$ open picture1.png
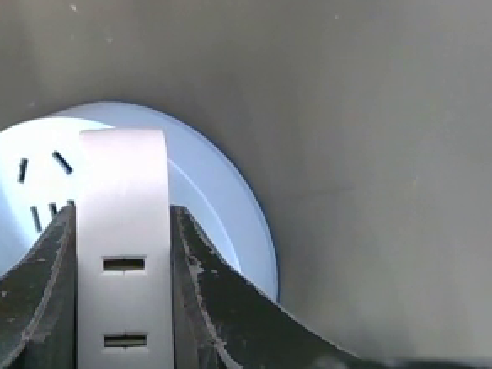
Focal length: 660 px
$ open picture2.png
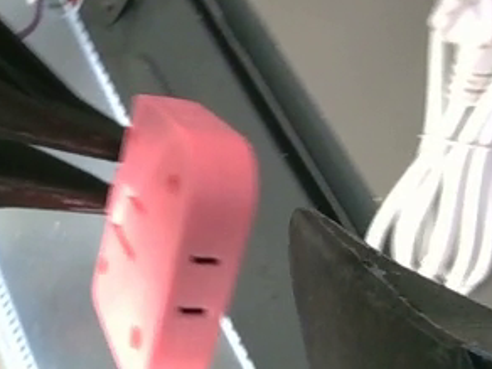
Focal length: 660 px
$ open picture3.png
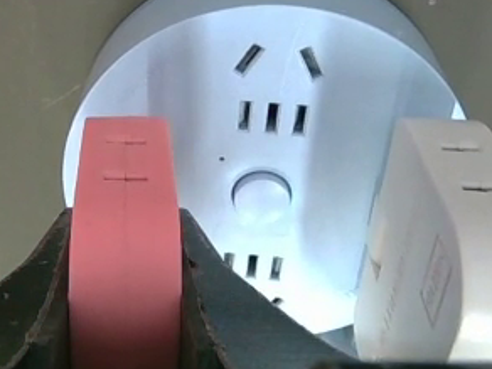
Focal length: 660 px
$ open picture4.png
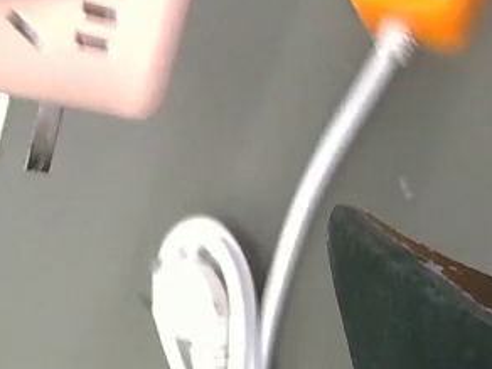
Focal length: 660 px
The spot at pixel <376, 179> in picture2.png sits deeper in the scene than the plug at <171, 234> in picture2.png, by 22.6 cm.
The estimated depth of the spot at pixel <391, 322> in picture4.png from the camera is 12.1 cm.
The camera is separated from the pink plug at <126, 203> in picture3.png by 10.8 cm.
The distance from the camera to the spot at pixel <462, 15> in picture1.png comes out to 16.5 cm.
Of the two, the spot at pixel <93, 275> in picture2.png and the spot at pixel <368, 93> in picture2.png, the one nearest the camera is the spot at pixel <368, 93> in picture2.png.
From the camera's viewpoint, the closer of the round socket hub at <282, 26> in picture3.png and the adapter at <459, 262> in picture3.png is the adapter.
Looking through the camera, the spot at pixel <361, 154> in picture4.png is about 30.4 cm away.
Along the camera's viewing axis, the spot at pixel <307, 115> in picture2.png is 40.2 cm out.
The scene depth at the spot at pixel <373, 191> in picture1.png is 18.1 cm.
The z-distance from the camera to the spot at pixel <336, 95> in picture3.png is 15.1 cm.
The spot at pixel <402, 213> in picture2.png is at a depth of 33.2 cm.
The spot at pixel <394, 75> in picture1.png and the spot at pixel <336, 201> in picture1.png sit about 3.7 cm from each other.
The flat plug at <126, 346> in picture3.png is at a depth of 9.9 cm.
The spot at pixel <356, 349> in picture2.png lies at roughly 10.9 cm from the camera.
